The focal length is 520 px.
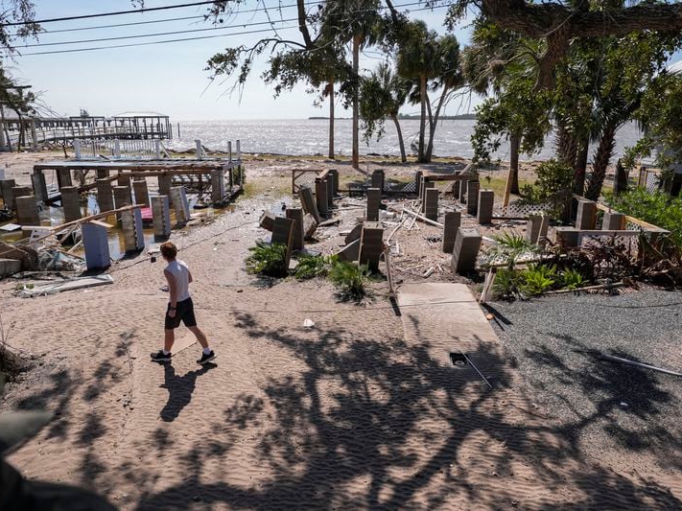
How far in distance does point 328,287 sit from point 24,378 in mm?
5398

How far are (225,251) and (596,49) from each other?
9.53m

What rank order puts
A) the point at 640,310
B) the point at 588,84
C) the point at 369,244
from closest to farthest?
the point at 640,310 → the point at 369,244 → the point at 588,84

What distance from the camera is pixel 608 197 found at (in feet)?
48.8

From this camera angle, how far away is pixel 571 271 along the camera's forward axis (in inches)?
388

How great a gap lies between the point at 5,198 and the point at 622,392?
914 inches

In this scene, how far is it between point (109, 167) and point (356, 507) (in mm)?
23257

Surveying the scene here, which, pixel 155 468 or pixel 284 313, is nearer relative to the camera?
pixel 155 468

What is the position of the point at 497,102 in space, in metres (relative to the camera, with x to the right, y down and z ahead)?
(2.67, -2.63, 9.04)

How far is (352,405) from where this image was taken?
18.8ft

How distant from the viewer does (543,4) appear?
22.9 ft

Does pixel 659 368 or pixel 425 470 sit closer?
pixel 425 470

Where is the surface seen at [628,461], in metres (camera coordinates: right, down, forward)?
(2.56, 1.84, 4.74)

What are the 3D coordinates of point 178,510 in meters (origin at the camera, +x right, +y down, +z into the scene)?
(-1.22, 1.93, 3.92)

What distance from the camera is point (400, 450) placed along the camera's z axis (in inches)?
193

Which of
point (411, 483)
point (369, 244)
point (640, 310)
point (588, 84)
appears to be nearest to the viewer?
point (411, 483)

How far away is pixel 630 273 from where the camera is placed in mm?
9868

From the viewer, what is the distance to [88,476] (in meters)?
4.28

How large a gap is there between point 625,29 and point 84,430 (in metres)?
7.77

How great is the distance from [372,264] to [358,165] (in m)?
26.2

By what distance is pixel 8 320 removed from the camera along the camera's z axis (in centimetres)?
792

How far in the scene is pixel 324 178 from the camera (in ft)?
67.6

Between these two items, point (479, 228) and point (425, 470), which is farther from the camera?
point (479, 228)
